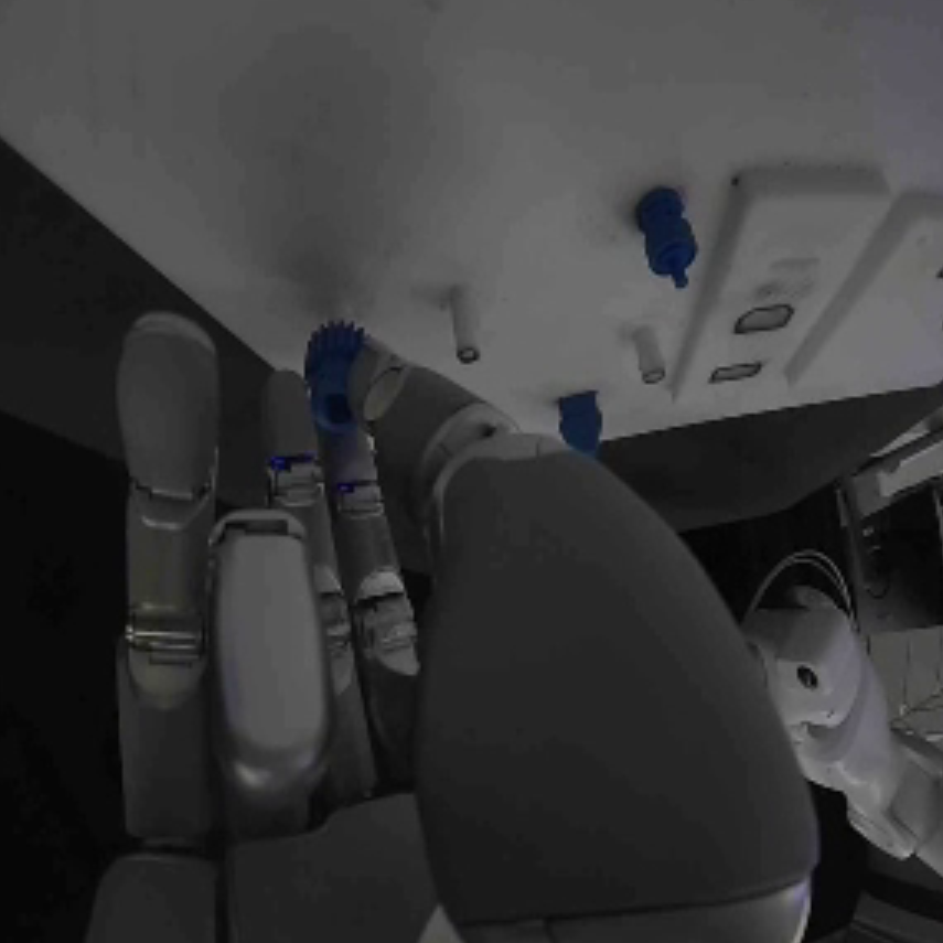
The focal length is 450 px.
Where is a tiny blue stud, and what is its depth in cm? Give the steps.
Location: (670, 239)
Endpoints: (653, 190), (682, 285)
Apparent size = sqrt((682 - 653)^2 + (285 - 190)^2) = 99 px
Actual size ≈ 2.3 cm
Distance from the camera = focal length * actual size / apparent size = 450 * 2.3 / 99 = 10.5 cm
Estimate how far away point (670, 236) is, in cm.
9.9
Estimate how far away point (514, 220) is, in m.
0.110
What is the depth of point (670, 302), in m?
0.144
